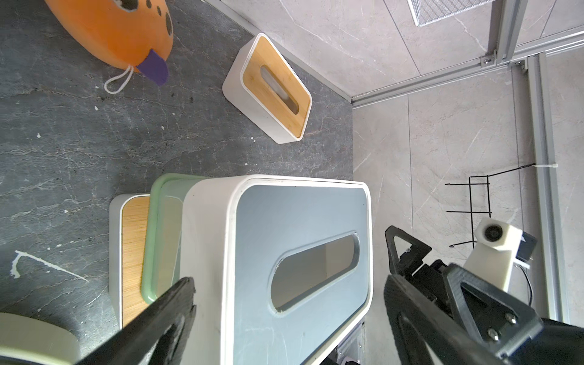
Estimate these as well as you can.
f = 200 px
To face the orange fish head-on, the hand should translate 16.8 centimeters left and 11.7 centimeters up.
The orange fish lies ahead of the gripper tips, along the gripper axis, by 18.0 centimeters.
